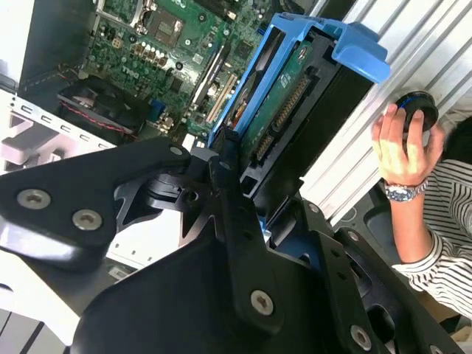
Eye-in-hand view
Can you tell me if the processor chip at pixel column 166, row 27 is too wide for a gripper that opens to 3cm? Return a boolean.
true
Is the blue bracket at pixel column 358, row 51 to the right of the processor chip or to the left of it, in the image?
right
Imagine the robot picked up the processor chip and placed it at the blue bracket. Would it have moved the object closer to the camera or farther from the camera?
closer
